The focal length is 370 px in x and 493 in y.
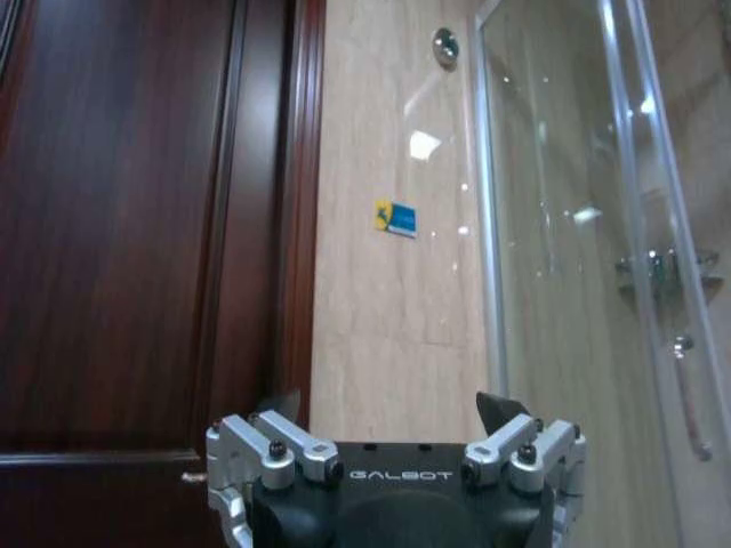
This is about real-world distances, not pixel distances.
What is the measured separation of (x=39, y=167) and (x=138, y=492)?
0.502 metres

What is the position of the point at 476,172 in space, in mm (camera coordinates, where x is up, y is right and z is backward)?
(231, 302, -1099)

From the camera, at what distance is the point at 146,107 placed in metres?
0.820

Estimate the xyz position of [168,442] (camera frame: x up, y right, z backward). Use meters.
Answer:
(-0.237, -0.395, -0.709)

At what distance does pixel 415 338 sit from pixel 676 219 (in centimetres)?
53.7

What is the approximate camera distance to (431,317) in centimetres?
92.6

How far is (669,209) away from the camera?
697 millimetres

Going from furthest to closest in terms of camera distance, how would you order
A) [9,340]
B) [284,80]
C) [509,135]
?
[509,135], [284,80], [9,340]

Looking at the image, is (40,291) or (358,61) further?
(358,61)

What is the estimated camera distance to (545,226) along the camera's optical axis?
962mm

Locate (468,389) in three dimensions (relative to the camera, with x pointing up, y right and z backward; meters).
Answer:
(-0.211, 0.237, -0.935)

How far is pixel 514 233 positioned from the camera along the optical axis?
105.9cm

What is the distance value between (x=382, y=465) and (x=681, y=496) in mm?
733

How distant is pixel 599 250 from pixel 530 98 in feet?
1.422

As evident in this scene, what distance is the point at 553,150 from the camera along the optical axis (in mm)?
972

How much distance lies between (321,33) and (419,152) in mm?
338

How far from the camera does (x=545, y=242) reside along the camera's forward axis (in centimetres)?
95.5

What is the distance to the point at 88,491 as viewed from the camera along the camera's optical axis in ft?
2.101

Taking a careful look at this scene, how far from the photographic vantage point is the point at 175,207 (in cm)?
80.3

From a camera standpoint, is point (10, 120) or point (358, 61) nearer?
point (10, 120)

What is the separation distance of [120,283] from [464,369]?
30.48 inches

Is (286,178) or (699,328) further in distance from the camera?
(286,178)

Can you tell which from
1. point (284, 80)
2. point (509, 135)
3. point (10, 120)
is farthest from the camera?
point (509, 135)
